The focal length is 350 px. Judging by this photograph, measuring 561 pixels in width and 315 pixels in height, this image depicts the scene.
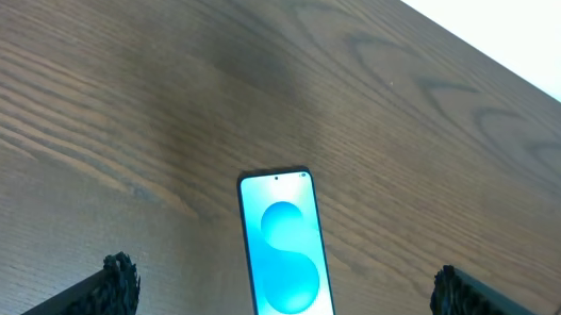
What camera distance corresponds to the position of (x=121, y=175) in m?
0.29

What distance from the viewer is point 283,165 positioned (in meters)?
0.35

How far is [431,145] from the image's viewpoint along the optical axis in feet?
1.38

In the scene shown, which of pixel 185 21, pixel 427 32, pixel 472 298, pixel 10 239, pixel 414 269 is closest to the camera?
pixel 472 298

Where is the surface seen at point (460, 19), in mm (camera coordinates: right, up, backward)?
(240, 183, -458)

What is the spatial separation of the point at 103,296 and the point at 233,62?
29.5 centimetres

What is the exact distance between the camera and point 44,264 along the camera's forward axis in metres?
0.26

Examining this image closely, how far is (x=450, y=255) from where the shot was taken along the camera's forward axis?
39.4cm

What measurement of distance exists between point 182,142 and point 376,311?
0.25 meters

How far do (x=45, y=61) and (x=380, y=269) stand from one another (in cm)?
36.7

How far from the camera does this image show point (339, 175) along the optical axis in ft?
1.20

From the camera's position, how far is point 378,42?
428 mm

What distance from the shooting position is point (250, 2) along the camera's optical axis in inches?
14.79

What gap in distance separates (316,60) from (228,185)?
0.17m

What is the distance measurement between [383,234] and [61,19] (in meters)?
0.37

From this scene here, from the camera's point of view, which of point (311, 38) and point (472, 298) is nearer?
point (472, 298)

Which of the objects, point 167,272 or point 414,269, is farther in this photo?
point 414,269

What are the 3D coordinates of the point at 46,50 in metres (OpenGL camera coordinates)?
(-0.198, 0.090, -0.294)

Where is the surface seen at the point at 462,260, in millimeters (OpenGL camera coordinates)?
(213, -120, -398)

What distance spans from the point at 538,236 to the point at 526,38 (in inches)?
10.38

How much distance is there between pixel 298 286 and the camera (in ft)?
1.03

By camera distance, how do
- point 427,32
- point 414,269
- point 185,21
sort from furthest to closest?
point 427,32
point 414,269
point 185,21
